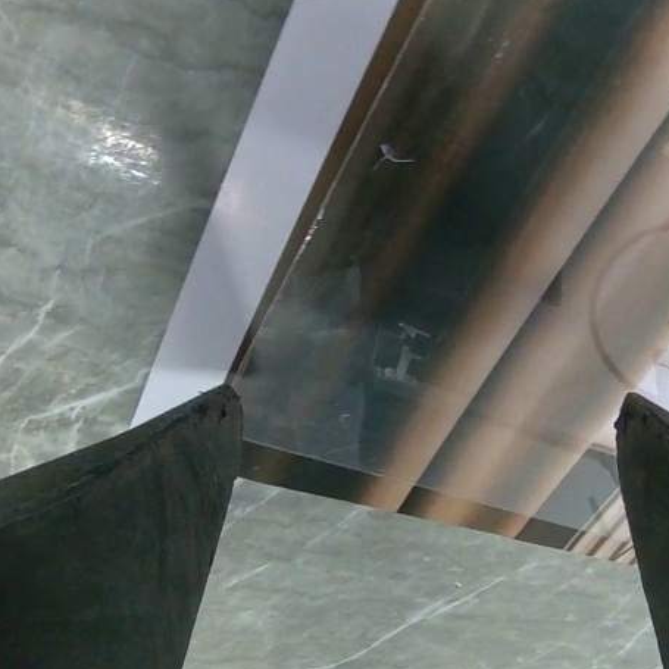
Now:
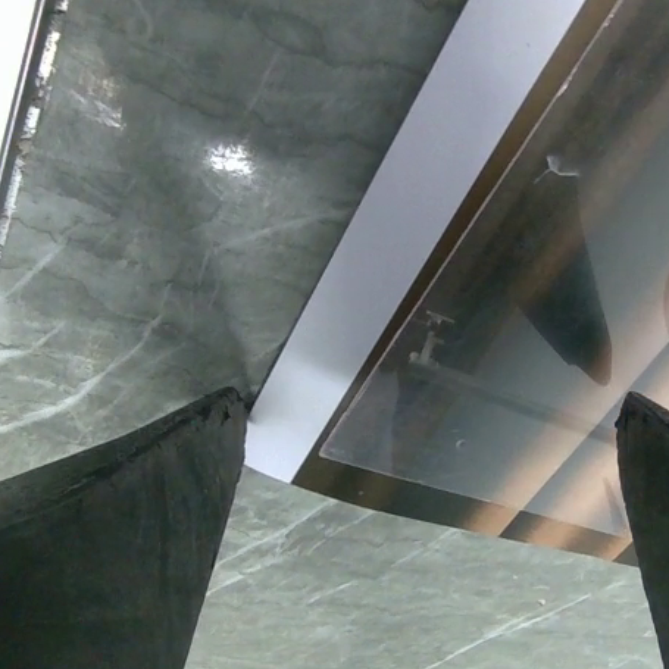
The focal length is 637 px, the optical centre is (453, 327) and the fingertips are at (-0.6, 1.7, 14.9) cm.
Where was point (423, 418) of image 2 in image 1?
[308, 393]
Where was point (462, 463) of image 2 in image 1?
[348, 438]
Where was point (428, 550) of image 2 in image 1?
[337, 531]
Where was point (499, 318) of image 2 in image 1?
[362, 297]
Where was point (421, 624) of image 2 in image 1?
[341, 608]
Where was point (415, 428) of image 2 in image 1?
[300, 403]
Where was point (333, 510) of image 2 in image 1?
[240, 490]
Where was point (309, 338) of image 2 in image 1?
[188, 320]
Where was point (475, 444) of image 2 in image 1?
[358, 418]
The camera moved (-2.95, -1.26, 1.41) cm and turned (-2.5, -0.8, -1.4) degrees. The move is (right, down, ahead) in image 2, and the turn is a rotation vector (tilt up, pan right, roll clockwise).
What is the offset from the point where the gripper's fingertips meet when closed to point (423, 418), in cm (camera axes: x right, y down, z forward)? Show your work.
Match in image 1: (308, 393)
Lens distortion: small
Without the rotation = (308, 393) rotated by (2.5, 0.8, 1.4) degrees = (317, 361)
Disparity in x = 317 - 423 = -106 px
Pixels from centre = 317 - 453 = -136 px
Depth = (focal length × move right - pixels from centre × move ahead) / disparity = (637 × (-2.95) - (-136) × 1.41) / (-106) = (-1879.15 - (-191.76)) / (-106) = -1687.39 / (-106) = 15.9 cm
Right of the camera = (x - centre x) × depth / focal length = (423 - 453) × 15.9 / 637 = -0.7 cm
Down from the camera = (y - centre y) × depth / focal length = (418 - 327) × 15.9 / 637 = 2.3 cm
Offset = (right, down, depth) - fingertips = (-0.7, 2.3, 15.9) - (-0.6, 1.7, 14.9) = (-0.1, 0.6, 1.0) cm
If I closed now, would that point be between the fingertips? maybe
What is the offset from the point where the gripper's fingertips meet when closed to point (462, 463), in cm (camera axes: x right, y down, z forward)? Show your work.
Match in image 1: (348, 438)
Lens distortion: small
Without the rotation = (348, 438) rotated by (2.5, 0.8, 1.4) degrees = (355, 407)
Disparity in x = 355 - 462 = -107 px
Pixels from centre = 355 - 453 = -98 px
Depth = (focal length × move right - pixels from centre × move ahead) / disparity = (637 × (-2.95) - (-98) × 1.41) / (-107) = (-1879.15 - (-138.18)) / (-107) = -1740.97 / (-107) = 16.3 cm
Right of the camera = (x - centre x) × depth / focal length = (462 - 453) × 16.3 / 637 = 0.2 cm
Down from the camera = (y - centre y) × depth / focal length = (463 - 327) × 16.3 / 637 = 3.5 cm
Offset = (right, down, depth) - fingertips = (0.2, 3.5, 16.3) - (-0.6, 1.7, 14.9) = (0.8, 1.8, 1.4) cm
If I closed now, would that point be between the fingertips? no
